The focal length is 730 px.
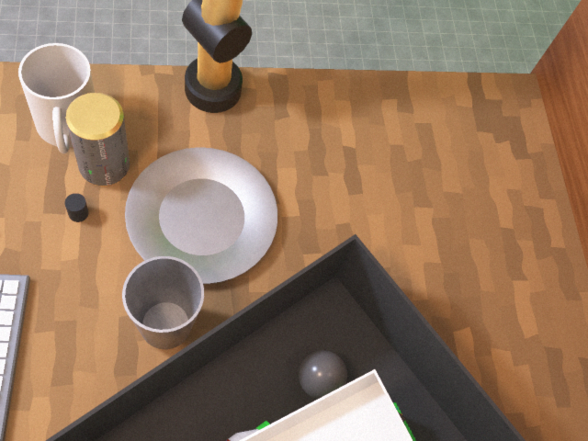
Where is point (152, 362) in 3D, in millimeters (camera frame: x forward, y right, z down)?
(857, -168, 168)

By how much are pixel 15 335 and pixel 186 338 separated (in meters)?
0.195

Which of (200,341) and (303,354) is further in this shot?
(303,354)

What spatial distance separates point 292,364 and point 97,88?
46.9 cm

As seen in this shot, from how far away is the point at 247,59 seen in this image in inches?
72.31

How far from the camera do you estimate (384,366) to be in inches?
35.09

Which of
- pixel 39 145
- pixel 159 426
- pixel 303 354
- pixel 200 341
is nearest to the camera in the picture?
pixel 200 341

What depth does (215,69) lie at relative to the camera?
0.953 meters

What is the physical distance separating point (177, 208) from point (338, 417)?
0.356 m

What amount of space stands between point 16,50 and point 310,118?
1.031 meters

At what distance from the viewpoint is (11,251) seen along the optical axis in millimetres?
893

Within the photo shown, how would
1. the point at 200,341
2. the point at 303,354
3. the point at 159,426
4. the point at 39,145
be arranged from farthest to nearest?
the point at 39,145 > the point at 303,354 > the point at 159,426 > the point at 200,341

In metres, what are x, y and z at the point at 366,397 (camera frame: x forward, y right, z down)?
(0.745, 0.074, 0.182)

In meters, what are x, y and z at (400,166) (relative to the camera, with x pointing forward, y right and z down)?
(1.023, 0.150, -0.076)

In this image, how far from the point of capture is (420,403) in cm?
87.7

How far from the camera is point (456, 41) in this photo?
1957 millimetres

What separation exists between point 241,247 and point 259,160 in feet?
0.453

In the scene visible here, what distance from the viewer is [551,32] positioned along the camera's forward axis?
2.020 m

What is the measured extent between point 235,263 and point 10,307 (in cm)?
27.0

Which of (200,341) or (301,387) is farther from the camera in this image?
(301,387)

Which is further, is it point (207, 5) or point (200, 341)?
point (207, 5)

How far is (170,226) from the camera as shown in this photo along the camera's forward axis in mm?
931

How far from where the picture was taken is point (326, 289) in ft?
3.033
